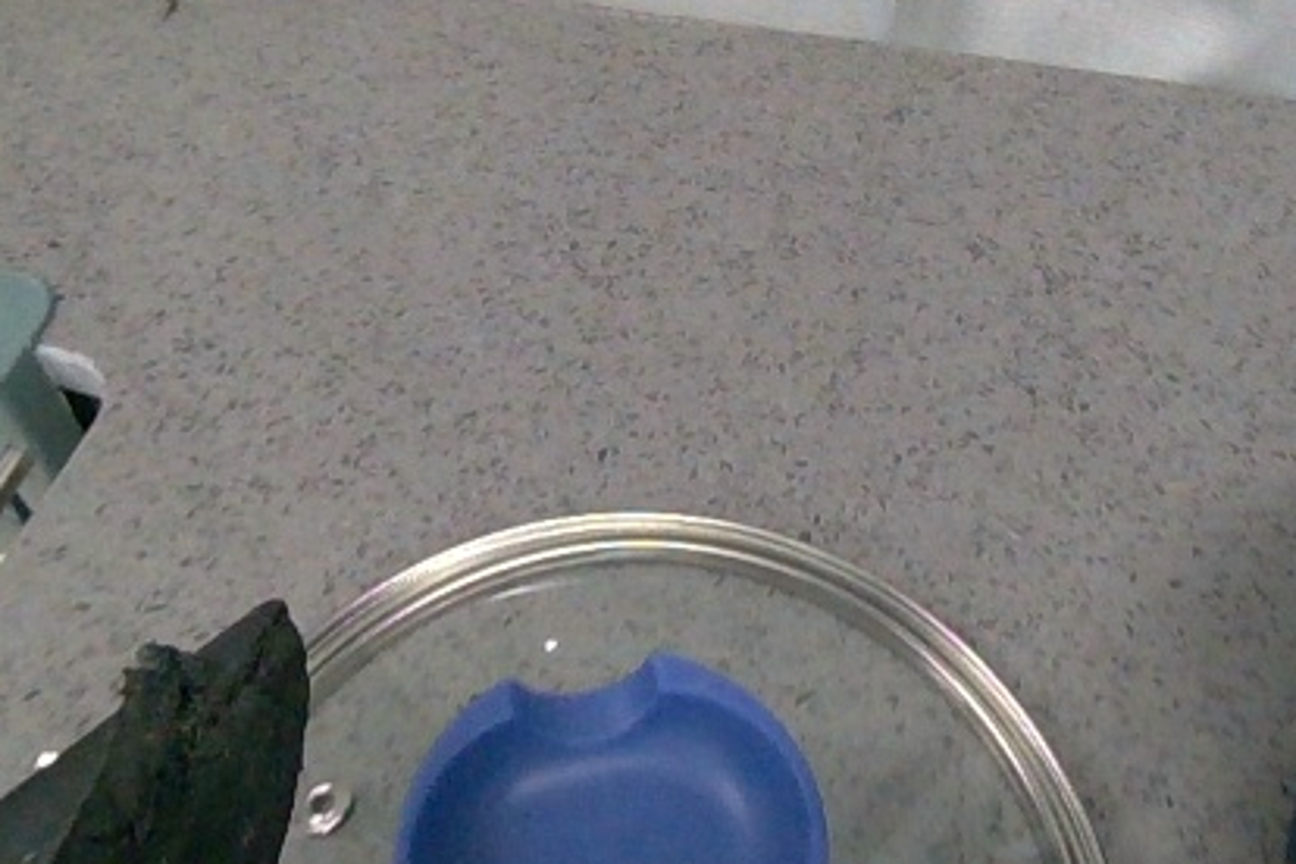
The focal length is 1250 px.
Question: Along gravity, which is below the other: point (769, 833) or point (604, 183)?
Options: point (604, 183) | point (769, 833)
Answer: point (604, 183)

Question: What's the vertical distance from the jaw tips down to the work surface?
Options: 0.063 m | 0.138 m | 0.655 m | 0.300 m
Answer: 0.138 m

